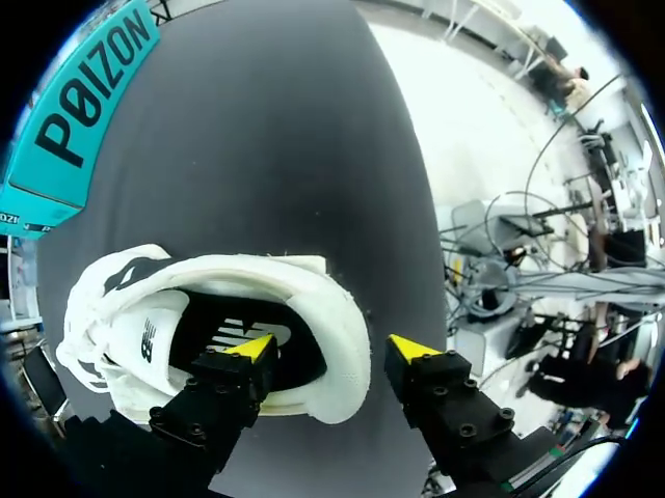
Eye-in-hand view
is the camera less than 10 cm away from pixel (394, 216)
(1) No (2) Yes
1
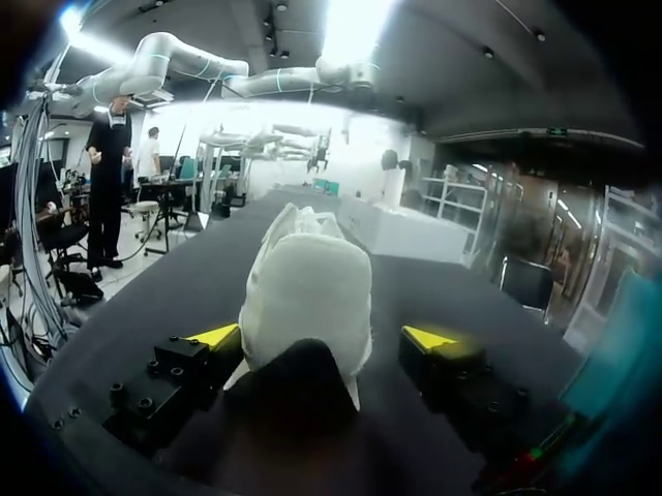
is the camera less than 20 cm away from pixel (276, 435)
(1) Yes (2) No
1
